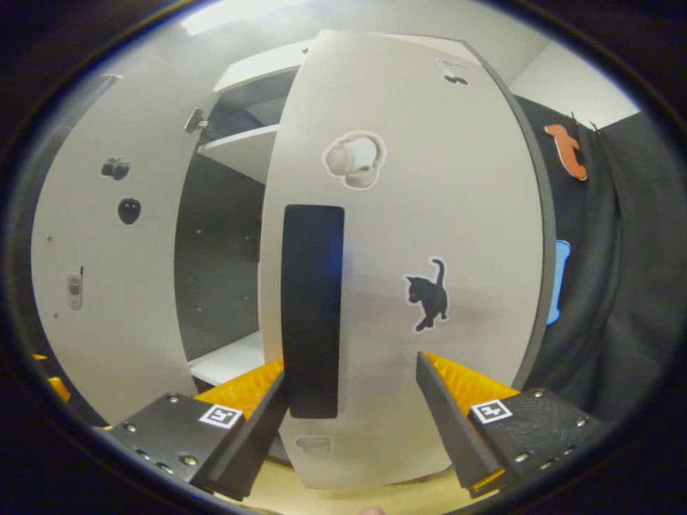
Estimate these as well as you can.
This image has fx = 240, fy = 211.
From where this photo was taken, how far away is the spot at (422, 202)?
157 mm
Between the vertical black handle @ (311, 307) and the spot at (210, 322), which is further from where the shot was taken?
The spot at (210, 322)
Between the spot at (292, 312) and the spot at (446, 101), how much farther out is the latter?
41 mm
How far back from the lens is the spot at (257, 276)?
587 mm
